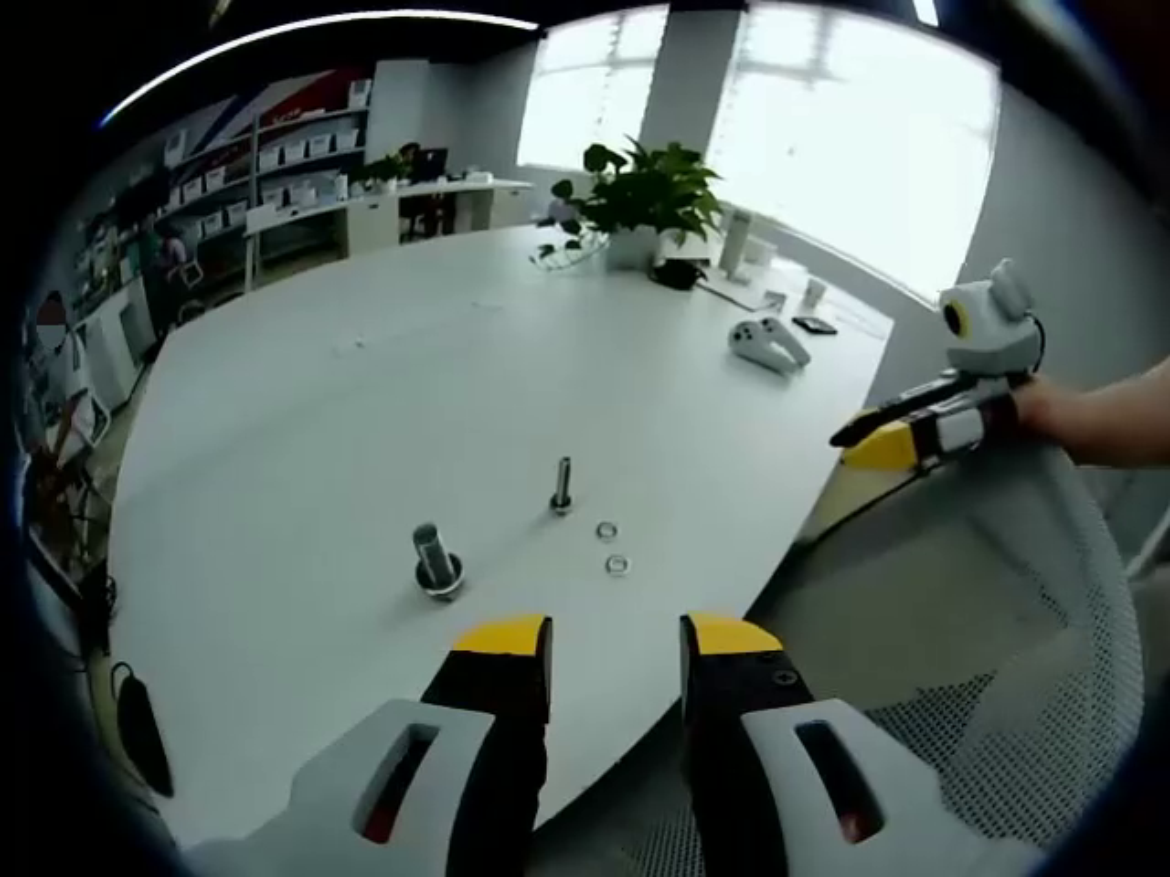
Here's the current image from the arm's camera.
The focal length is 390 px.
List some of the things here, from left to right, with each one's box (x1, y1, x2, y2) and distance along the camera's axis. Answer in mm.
1. white desk: [110, 228, 890, 846], 312 mm
2. white desk: [245, 179, 532, 292], 1988 mm
3. green potted plant: [534, 139, 720, 270], 772 mm
4. small metal screw: [550, 457, 572, 517], 326 mm
5. white game controller: [728, 318, 812, 375], 613 mm

